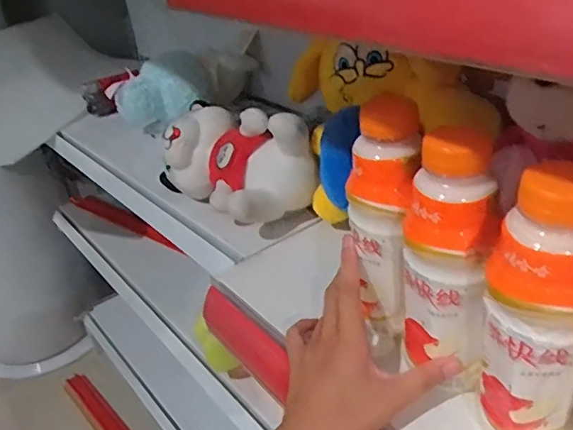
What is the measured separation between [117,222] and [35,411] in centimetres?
66.8

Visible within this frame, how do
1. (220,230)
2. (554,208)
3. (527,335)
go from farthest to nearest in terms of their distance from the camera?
(220,230) > (527,335) > (554,208)

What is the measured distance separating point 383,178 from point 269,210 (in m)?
0.221

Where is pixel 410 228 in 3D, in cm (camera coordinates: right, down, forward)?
(8.5, 0.9, 37.8)

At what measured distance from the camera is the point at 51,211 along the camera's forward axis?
4.299 ft

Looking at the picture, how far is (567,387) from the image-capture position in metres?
0.329

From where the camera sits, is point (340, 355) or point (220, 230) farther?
point (220, 230)

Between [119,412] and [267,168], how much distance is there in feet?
4.334

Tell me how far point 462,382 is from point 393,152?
17.5 cm

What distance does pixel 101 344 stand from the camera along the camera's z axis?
1.604 m

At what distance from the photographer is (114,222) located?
52.70 inches

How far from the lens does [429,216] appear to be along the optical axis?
1.143ft

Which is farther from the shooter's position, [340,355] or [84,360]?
[84,360]

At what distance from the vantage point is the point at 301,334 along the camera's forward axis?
45.9 centimetres

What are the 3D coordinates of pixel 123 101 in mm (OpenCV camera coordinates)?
(-262, -184, 896)

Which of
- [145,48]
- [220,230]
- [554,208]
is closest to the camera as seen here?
[554,208]

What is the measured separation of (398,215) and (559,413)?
16.0 centimetres

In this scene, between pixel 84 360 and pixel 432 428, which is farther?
pixel 84 360

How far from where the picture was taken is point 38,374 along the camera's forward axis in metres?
1.578

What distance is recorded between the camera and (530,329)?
309 millimetres

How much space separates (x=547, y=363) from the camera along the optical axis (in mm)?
317

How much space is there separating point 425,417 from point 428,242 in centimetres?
13.4

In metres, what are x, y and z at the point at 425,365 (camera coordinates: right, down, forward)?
(0.099, 0.107, 0.395)
